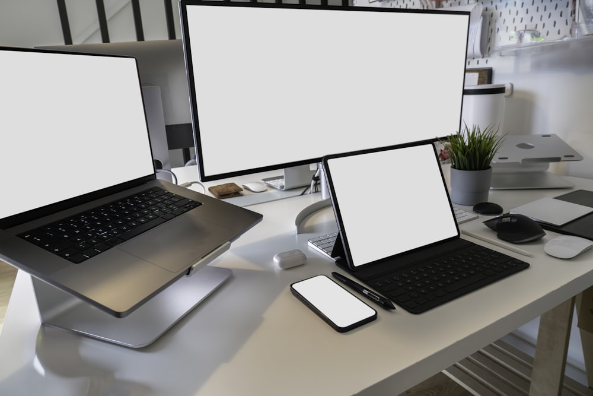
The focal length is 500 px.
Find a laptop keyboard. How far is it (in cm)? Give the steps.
Position in the image: (108, 224)
Edge pixels: (21, 237), (198, 203)
Size in pixels = √((198 - 21)² + (237 - 203)²) = 180 px
True size ≈ 29.0 cm
Distance from the camera = focal length × true size / size in pixels = 500 × 29.0 / 180 = 80.6 cm
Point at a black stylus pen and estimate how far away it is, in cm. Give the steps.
Position in the image: (364, 291)
Edge pixels: (331, 272), (395, 308)
Size in pixels = √((395 - 331)² + (308 - 272)²) = 73 px
True size ≈ 11.2 cm
Distance from the camera = focal length × true size / size in pixels = 500 × 11.2 / 73 = 76.7 cm
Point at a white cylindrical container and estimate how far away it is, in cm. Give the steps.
Position in the image: (484, 106)
Edge pixels: (470, 130), (492, 84)
Size in pixels = √((492 - 470)² + (130 - 84)²) = 51 px
True size ≈ 14.7 cm
Distance from the camera = focal length × true size / size in pixels = 500 × 14.7 / 51 = 144.1 cm
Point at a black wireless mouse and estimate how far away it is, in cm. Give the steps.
Position in the image: (515, 228)
Edge pixels: (484, 222), (545, 233)
Size in pixels = √((545 - 484)² + (233 - 222)²) = 62 px
True size ≈ 11.9 cm
Distance from the camera = focal length × true size / size in pixels = 500 × 11.9 / 62 = 96.0 cm
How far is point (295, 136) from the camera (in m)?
1.024
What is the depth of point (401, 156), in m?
0.934
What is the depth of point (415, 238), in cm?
90.5
